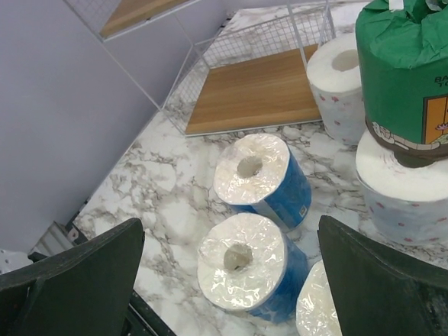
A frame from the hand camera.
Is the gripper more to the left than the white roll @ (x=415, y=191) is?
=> yes
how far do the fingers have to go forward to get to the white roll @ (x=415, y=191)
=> 8.5cm from the fingertips.
